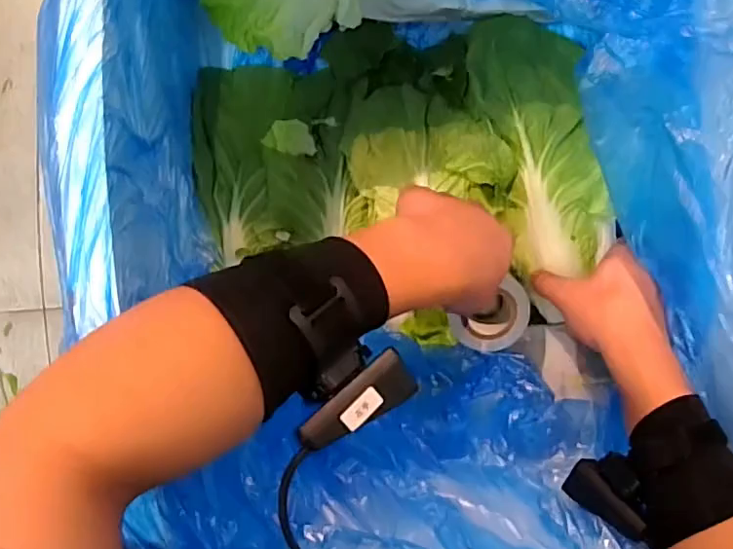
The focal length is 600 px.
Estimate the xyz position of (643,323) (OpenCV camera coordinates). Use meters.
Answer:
(0.191, 0.029, 0.383)

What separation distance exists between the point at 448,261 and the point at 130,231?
18.0 centimetres

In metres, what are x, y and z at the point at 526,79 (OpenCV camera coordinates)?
(0.147, -0.189, 0.532)

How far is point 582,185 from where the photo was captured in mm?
484

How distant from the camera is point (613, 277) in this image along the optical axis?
1.362 feet

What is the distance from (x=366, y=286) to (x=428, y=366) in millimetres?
173

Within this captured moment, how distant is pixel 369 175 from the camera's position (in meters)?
0.520

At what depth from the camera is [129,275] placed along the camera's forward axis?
0.309 metres

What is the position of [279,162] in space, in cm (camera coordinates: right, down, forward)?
(-7.6, -9.9, 51.5)

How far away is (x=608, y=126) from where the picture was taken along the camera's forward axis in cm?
37.6

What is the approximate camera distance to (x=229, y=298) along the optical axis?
0.914 feet

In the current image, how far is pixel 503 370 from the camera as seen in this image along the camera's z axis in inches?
18.85

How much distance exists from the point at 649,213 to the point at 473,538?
0.853 ft

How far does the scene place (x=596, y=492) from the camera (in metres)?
0.369

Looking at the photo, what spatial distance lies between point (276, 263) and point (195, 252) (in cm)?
17.1

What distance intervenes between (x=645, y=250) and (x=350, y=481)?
267mm

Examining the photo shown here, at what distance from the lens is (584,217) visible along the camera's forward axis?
0.483m
